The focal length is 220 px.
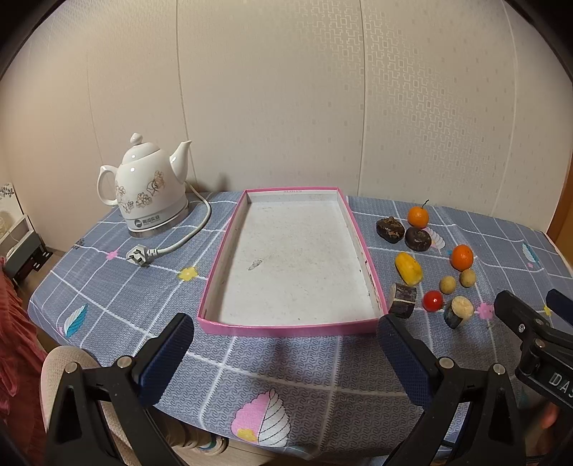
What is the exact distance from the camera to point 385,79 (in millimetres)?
287

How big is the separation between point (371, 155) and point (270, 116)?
218 millimetres

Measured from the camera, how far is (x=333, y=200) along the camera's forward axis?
16.37 inches

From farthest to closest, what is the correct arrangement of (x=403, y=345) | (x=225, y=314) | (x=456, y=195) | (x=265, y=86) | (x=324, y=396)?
(x=456, y=195) → (x=265, y=86) → (x=225, y=314) → (x=324, y=396) → (x=403, y=345)

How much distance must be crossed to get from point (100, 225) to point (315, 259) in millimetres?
546

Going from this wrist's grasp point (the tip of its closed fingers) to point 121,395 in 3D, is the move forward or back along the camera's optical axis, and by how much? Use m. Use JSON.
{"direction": "back", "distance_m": 0.088}

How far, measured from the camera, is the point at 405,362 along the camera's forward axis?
0.071 metres

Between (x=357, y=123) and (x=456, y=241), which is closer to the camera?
(x=456, y=241)

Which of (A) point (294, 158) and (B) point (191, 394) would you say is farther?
(A) point (294, 158)

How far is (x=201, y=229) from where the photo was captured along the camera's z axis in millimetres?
367

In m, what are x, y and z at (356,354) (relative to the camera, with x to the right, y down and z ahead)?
(0.068, 0.100, 0.186)

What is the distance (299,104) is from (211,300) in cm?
37.4

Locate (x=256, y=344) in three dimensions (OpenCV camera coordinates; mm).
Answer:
(-28, 94, 202)

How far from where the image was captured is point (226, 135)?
0.420m

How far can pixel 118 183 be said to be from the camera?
30.7 cm

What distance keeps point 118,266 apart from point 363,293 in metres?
0.385

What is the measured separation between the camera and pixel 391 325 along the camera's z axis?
0.090m

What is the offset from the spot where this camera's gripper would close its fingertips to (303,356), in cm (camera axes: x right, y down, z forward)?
(1.8, 6.5, 5.9)

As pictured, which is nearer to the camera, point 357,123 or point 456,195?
point 357,123

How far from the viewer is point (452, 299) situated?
0.196 metres

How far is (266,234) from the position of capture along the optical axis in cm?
34.5

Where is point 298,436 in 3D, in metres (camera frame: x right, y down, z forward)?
(0.010, 0.149, 0.128)

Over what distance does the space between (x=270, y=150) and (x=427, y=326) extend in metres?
0.418

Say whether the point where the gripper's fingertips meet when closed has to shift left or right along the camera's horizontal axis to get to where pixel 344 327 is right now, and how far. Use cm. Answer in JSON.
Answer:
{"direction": "right", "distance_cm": 5.6}

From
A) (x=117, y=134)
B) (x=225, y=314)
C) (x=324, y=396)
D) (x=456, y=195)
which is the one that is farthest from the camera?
(x=117, y=134)

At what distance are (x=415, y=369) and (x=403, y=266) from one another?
0.213 metres

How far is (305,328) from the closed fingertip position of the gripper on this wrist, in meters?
0.072
